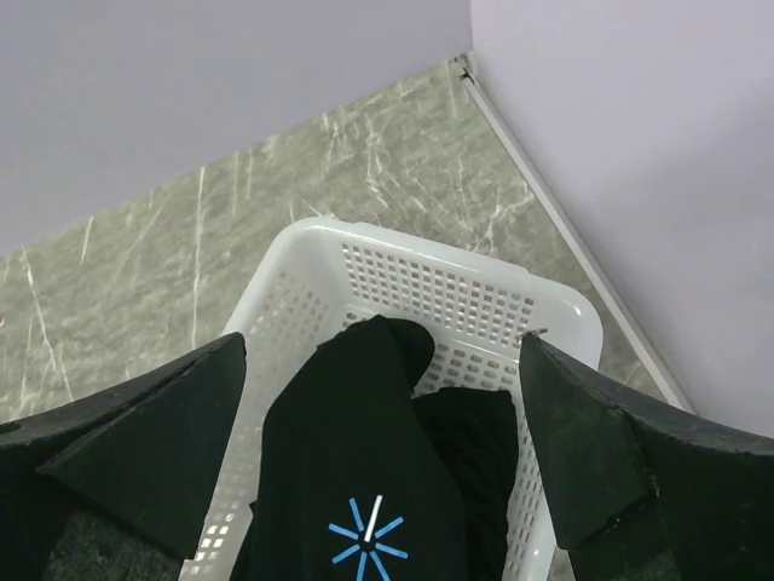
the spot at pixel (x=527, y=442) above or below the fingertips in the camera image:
Below
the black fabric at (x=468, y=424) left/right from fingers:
0.063 metres right
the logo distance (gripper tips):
0.198 metres
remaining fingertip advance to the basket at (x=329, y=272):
0.204 metres
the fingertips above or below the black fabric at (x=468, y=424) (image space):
Above
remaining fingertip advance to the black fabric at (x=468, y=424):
0.080 metres
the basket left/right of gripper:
Left
